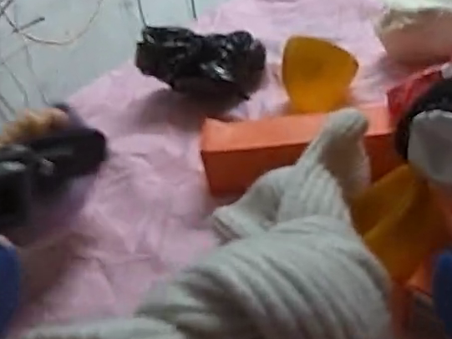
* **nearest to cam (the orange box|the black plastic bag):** The orange box.
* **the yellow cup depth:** 26 cm.
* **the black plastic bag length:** 8 cm.
